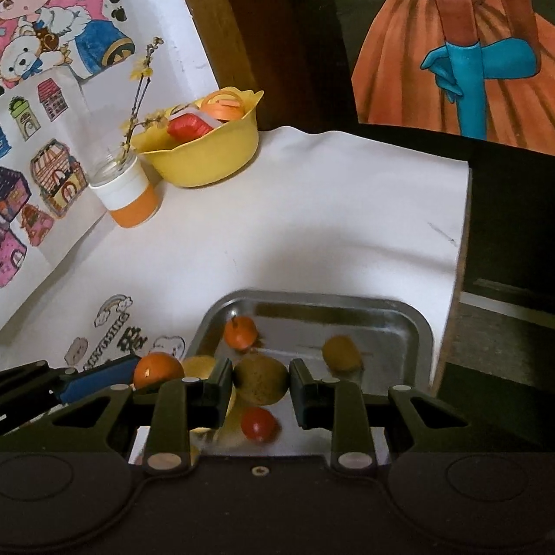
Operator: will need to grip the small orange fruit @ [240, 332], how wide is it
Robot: Around 3.1cm across.
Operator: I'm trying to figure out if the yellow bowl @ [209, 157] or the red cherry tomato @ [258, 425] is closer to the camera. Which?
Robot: It looks like the red cherry tomato is nearer.
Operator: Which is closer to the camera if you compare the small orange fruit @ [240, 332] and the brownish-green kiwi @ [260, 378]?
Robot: That would be the brownish-green kiwi.
